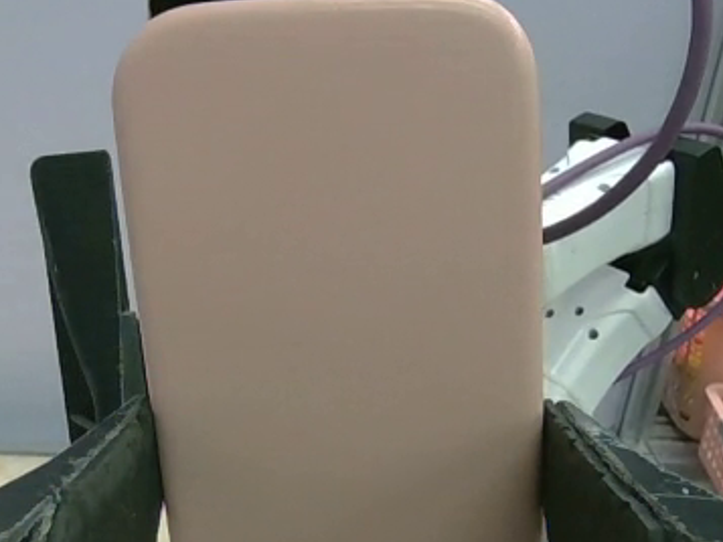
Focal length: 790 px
the surface at x=223, y=100 camera depth (millimetres): 125
distance between the surface at x=406, y=227 and the surface at x=584, y=181 (millimetres): 353
the surface at x=406, y=227 camera depth (millimetres): 128
